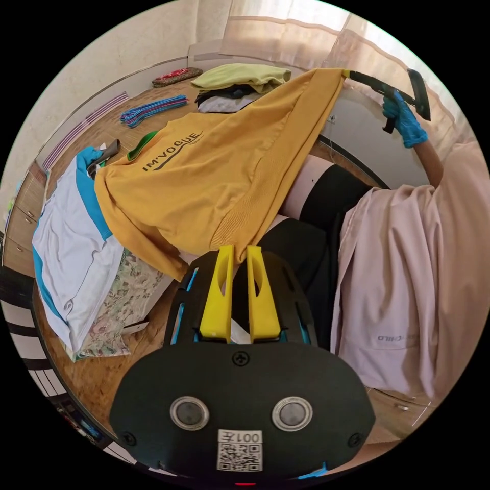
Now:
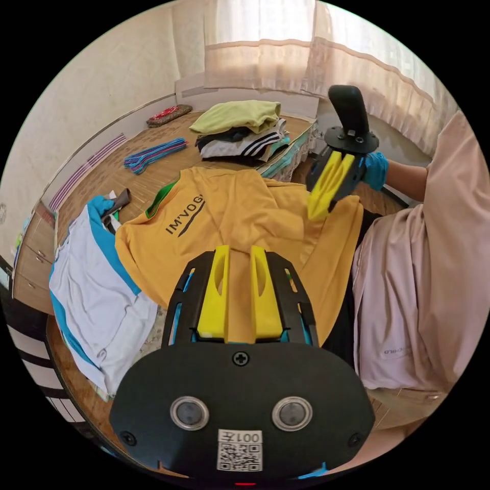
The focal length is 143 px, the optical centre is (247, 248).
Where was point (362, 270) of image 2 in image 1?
[354, 231]
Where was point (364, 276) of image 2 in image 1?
[355, 238]
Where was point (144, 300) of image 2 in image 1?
[111, 244]
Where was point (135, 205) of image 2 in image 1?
[122, 154]
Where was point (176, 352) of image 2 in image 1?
on the gripper
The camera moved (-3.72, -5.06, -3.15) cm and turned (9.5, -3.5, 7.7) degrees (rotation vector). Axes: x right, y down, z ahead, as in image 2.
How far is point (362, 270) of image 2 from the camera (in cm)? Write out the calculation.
Same point in image 1: (354, 231)
Lens distortion: too large to triangulate
Depth by eye ≈ 18.2 cm
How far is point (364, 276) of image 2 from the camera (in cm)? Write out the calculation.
Same point in image 1: (355, 238)
Lens distortion: too large to triangulate
Depth by eye ≈ 17.2 cm
